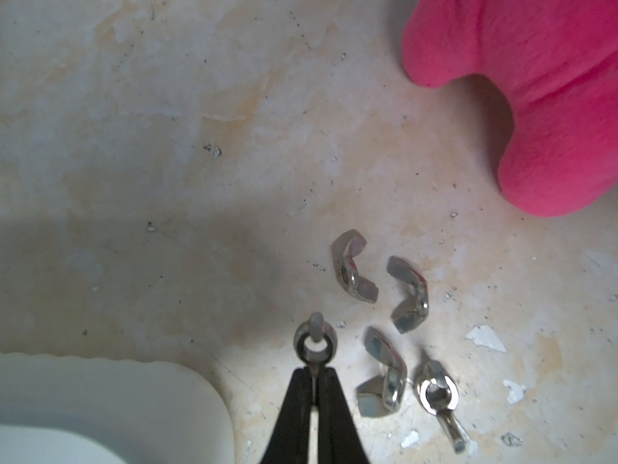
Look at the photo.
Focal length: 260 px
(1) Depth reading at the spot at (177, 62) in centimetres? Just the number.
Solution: 15.1
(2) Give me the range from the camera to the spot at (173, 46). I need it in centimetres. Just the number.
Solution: 15.1
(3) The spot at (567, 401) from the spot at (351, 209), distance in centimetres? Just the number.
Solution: 14.3
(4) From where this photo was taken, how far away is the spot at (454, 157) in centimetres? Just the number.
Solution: 13.5
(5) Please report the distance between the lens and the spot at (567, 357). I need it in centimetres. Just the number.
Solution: 12.6
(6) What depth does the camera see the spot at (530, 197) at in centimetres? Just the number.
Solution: 11.0
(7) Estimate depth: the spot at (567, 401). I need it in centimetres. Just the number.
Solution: 12.5
